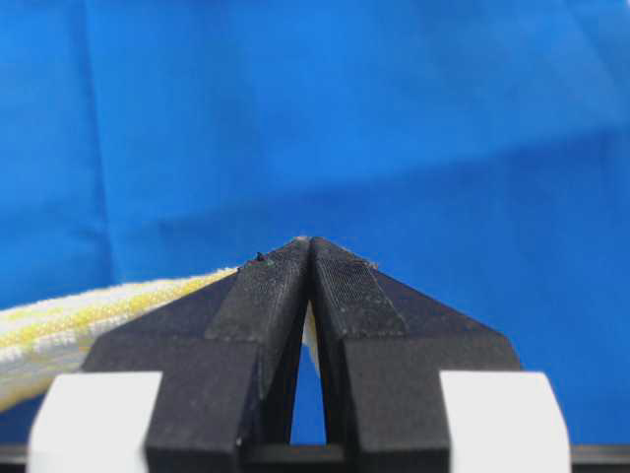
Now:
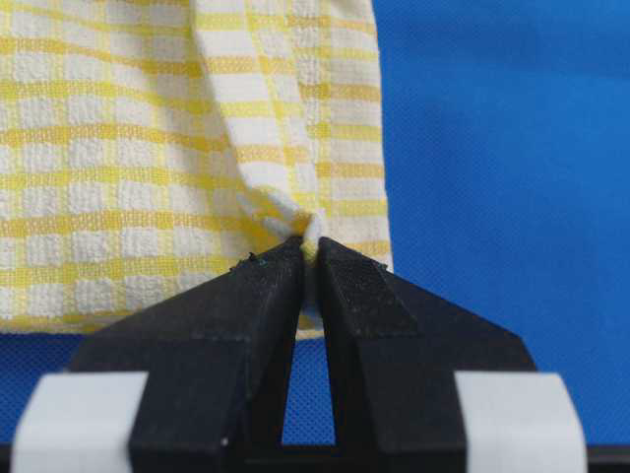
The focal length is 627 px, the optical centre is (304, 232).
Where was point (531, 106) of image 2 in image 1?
out of view
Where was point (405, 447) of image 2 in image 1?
on the gripper
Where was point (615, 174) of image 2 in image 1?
out of view
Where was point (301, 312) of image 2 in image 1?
on the gripper
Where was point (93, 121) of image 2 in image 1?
out of view
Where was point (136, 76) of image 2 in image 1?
out of view
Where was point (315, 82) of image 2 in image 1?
out of view
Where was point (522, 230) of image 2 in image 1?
out of view
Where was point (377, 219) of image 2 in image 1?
out of view
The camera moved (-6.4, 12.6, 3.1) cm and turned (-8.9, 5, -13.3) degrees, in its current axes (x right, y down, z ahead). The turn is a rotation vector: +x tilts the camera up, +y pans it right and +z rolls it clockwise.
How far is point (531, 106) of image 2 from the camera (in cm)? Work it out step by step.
Match in image 1: out of view, so can't triangulate
Estimated depth ≈ 23.3 cm
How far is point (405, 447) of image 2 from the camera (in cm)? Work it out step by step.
Match in image 1: it moves with the camera, so can't triangulate
Estimated depth ≈ 7.7 cm
